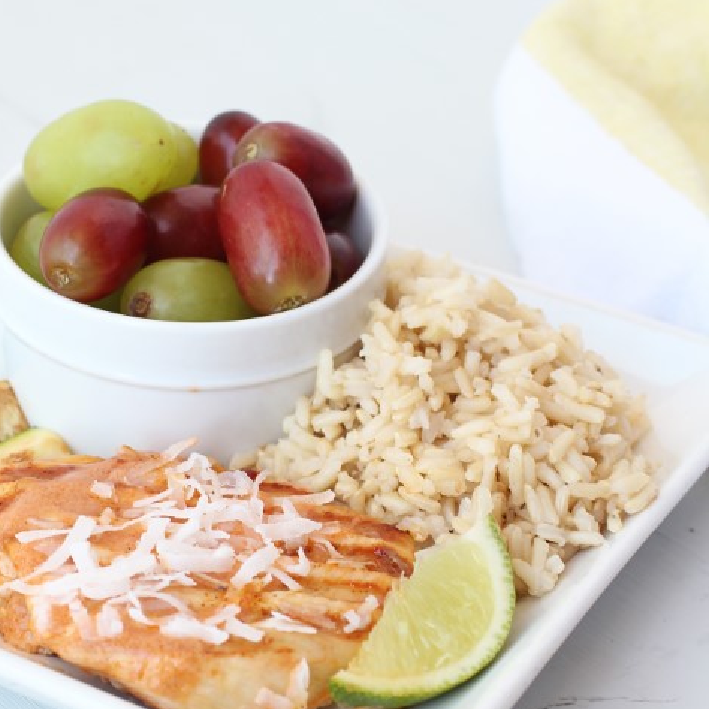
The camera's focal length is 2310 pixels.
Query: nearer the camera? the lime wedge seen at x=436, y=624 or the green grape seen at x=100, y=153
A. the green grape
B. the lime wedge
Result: B
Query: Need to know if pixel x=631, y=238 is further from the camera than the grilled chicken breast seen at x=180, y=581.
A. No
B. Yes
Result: B
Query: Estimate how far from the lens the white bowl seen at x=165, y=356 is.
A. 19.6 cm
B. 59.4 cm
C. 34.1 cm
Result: B
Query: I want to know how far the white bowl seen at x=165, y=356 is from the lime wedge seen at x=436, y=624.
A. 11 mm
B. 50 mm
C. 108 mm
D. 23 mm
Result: C
